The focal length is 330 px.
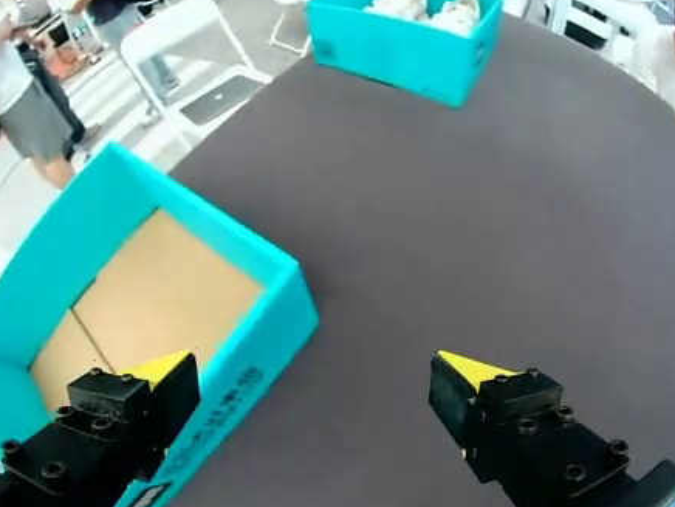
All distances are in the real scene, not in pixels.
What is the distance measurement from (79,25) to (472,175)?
218.09 inches

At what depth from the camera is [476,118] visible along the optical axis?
1.585ft

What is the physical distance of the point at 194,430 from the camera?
0.211 m

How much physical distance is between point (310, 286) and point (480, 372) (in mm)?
287

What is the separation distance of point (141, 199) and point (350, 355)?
341mm

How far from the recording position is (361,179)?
43.3cm

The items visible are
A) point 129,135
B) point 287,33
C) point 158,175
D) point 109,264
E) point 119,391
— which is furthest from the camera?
point 287,33

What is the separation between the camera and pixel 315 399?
12.27 inches

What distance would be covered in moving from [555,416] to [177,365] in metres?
0.115

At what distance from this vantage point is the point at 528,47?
0.611 metres

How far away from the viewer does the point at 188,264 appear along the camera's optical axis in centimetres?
38.0

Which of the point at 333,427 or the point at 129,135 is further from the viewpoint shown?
the point at 129,135

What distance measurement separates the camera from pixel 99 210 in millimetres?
336

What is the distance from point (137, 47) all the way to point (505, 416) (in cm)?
138.5

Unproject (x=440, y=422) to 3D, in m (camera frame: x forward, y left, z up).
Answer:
(0.293, -0.107, -0.173)

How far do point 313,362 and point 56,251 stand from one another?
34.4 cm

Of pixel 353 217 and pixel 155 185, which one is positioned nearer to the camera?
pixel 155 185

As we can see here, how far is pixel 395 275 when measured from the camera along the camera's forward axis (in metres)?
0.369

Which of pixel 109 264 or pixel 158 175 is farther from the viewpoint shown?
pixel 109 264

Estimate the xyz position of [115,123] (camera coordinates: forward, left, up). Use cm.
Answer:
(184.1, 160.6, 92.8)

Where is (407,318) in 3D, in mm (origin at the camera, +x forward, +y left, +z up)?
(346, -77, -71)

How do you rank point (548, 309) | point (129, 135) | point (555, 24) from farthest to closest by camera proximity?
point (129, 135) → point (555, 24) → point (548, 309)

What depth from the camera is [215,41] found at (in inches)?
89.33
